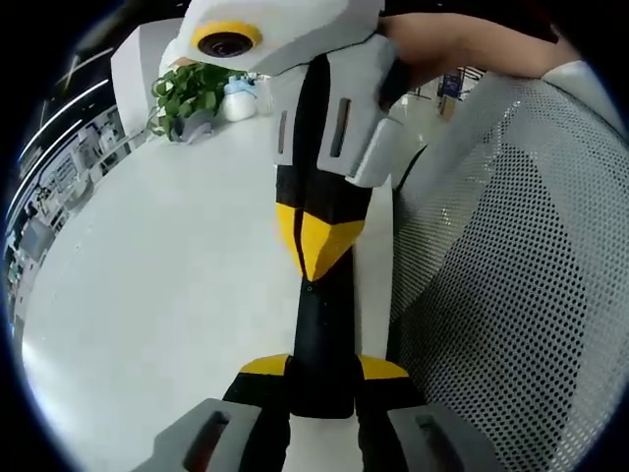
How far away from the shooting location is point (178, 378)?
0.109 metres

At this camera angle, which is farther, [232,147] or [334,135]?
[232,147]

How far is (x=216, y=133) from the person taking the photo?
0.446 m

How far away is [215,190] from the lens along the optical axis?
0.837 ft

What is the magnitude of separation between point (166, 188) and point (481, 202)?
0.432 meters

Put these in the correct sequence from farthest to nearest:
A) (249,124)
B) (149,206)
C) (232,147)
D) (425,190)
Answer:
(249,124), (232,147), (149,206), (425,190)

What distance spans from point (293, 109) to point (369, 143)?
54 millimetres

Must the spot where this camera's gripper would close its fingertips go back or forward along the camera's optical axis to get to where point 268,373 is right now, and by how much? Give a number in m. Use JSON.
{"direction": "back", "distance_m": 0.044}

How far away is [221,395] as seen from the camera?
106mm

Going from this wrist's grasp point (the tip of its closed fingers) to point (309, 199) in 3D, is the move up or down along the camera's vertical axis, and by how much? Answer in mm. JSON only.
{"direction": "up", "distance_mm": 78}

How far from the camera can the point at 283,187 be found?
0.119 metres

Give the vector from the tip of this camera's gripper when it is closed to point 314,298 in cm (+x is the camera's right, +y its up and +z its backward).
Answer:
(-0.4, 2.0, -0.6)

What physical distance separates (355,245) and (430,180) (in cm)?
10.0

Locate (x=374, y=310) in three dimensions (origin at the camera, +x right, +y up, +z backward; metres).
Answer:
(0.037, -0.044, -0.146)

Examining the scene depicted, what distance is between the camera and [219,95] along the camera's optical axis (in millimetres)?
413

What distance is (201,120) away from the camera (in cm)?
39.0

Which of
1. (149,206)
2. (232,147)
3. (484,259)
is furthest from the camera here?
(232,147)

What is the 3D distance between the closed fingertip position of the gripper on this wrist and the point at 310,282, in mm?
35

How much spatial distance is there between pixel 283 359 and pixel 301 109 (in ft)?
0.430

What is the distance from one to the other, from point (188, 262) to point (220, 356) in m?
0.106

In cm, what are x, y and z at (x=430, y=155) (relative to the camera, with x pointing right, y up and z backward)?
(11.0, 9.9, -17.9)

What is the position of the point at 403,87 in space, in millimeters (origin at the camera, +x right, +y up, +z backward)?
(32, 67, -61)

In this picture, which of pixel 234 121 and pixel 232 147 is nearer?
pixel 232 147

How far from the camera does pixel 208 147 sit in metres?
0.374

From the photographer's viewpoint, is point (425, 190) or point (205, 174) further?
point (205, 174)

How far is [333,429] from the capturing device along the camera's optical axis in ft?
0.311

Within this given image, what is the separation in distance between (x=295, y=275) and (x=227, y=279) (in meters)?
0.061
